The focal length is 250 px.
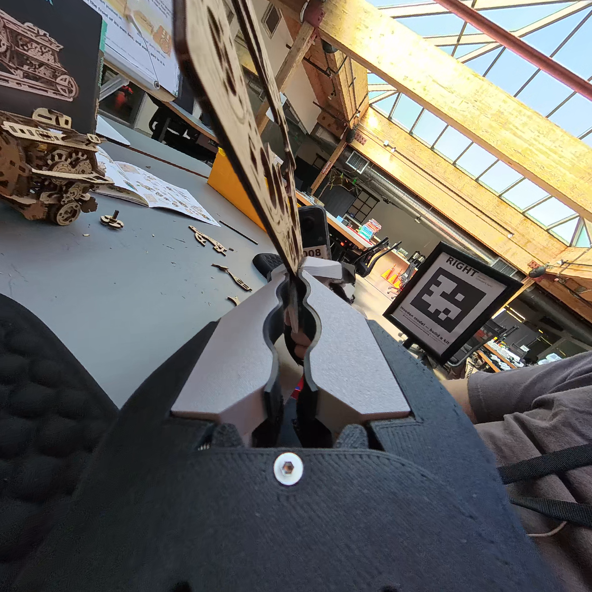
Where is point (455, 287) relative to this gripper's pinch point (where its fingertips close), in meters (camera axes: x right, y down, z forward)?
(0.494, -0.011, 0.614)

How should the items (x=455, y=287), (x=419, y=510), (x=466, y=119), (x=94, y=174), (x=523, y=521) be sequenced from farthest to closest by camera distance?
(x=466, y=119), (x=455, y=287), (x=94, y=174), (x=523, y=521), (x=419, y=510)

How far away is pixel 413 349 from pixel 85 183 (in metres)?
3.083

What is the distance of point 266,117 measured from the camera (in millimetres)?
4453

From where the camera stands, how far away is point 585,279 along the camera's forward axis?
196.72 inches

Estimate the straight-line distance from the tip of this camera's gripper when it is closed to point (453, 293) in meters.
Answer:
0.788

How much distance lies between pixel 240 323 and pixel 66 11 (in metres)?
0.531

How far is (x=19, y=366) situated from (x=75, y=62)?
47.0 centimetres

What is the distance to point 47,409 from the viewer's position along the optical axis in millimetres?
117

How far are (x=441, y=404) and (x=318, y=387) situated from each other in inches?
1.29

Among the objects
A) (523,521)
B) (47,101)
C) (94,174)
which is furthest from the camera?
(47,101)

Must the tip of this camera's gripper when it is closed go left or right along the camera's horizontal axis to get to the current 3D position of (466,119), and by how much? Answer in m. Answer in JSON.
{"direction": "right", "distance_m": 2.467}

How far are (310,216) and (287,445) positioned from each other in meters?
0.240

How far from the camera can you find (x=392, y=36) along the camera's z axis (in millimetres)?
3655

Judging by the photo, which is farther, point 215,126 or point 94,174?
point 94,174

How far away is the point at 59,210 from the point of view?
0.746 ft

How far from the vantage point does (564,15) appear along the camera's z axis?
14.122 feet

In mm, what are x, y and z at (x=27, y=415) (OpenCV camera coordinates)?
(-120, 53, 111)

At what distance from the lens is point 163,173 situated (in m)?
0.552

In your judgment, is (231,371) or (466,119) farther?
(466,119)

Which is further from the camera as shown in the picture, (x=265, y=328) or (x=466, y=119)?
(x=466, y=119)

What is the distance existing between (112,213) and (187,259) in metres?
0.103

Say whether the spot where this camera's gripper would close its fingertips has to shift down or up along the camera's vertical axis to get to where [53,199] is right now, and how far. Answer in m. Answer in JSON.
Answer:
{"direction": "up", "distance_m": 0.070}

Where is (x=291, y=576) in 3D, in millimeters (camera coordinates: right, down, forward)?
(-1, 43, 38)

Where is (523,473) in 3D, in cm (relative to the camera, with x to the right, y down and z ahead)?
(20.1, 15.7, 21.9)

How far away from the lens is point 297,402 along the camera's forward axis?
0.834ft

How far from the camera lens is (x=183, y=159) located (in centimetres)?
79.1
